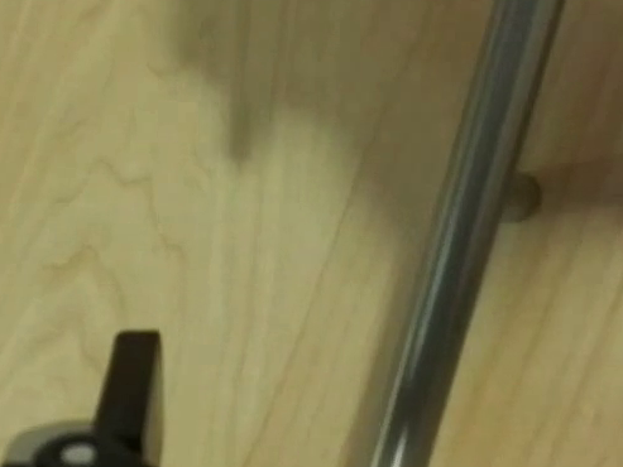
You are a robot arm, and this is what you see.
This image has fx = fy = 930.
The camera sees the brushed-metal bar handle at (460, 255) at a depth of 167 mm.
The camera sees the spot at (461, 62) at a depth of 200 mm.
Between the spot at (449, 431) and the spot at (81, 383), the lens is nearest to the spot at (449, 431).
The spot at (360, 152) sits 210 mm from the camera.
The spot at (190, 83) and the spot at (536, 169) differ in depth, and the closer of them is the spot at (536, 169).
